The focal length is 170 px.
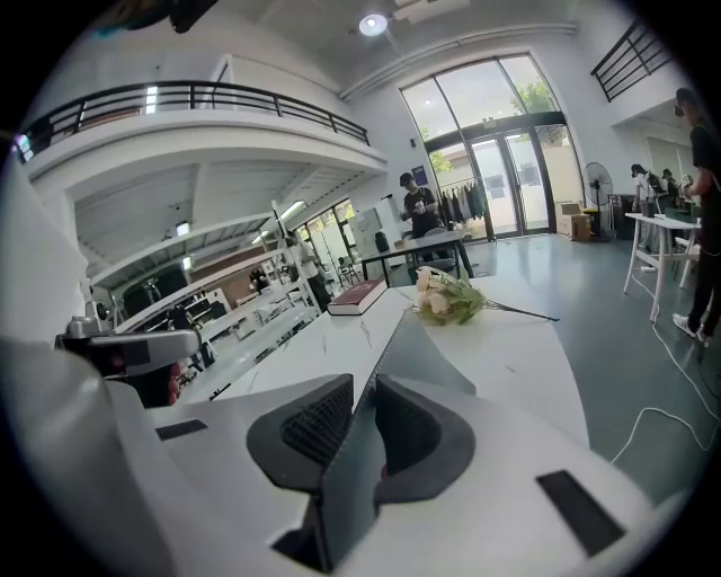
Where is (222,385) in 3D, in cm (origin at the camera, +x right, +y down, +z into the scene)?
(-142.4, 94.7, 126.7)

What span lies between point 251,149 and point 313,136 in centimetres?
103.5

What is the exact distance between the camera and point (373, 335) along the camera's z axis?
0.433 m

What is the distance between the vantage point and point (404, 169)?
3.629m

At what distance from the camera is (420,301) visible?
1.399ft

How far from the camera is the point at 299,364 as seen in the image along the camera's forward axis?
411 mm

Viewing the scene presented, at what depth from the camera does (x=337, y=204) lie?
5015 millimetres

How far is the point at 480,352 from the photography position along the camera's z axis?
0.842 ft

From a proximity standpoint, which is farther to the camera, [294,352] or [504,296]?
[294,352]

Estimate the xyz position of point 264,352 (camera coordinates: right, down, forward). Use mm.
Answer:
(-1129, 683, 1675)

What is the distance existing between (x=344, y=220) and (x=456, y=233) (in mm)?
4250

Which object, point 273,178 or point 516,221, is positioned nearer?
point 273,178

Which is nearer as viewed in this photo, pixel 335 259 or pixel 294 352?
pixel 294 352

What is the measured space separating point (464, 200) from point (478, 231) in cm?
91.5

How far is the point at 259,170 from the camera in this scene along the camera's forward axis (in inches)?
87.35

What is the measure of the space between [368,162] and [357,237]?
2046 millimetres

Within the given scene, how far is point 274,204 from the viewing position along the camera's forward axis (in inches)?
67.51
